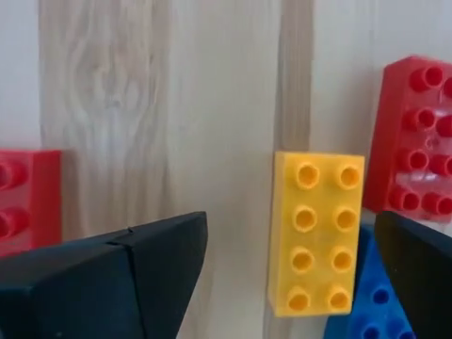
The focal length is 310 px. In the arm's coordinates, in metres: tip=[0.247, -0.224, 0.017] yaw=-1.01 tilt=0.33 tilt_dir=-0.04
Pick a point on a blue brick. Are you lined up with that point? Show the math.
Blue brick: pixel (374, 300)
Going straight down, the gripper lands at: (293, 225)
Offset right in the image ≈ 0.034 m
Offset up in the image ≈ -0.033 m
Image right, in the arm's axes = (cos(yaw), sin(yaw)) = (cos(-1.01), sin(-1.01)) = (0.532, -0.847)
Image up, in the arm's axes = (-sin(yaw), cos(yaw)) = (0.847, 0.532)
Move = offset right · image right + offset up · image up = 0.034 · (0.532, -0.847) + (-0.033) · (0.847, 0.532) = (-0.010, -0.046) m
New position = tip + move = (0.247, -0.224) + (-0.010, -0.046) = (0.237, -0.270) m
Distance to move = √((-0.010)² + (-0.046)²) = 0.047 m
Lined up (within 0.02 m)? 0.047 ≥ 0.02, so no
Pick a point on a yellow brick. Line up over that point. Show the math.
Yellow brick: pixel (316, 232)
Going straight down, the gripper lands at: (293, 225)
Offset right in the image ≈ 0.009 m
Offset up in the image ≈ -0.003 m
Image right, in the arm's axes = (cos(yaw), sin(yaw)) = (cos(-1.01), sin(-1.01)) = (0.532, -0.847)
Image up, in the arm's axes = (-sin(yaw), cos(yaw)) = (0.847, 0.532)
Move = offset right · image right + offset up · image up = 0.009 · (0.532, -0.847) + (-0.003) · (0.847, 0.532) = (0.002, -0.009) m
New position = tip + move = (0.247, -0.224) + (0.002, -0.009) = (0.249, -0.233) m
Distance to move = √(0.002² + (-0.009)²) = 0.009 m
Already lined up (within 0.02 m)? 0.009 < 0.02, so yes
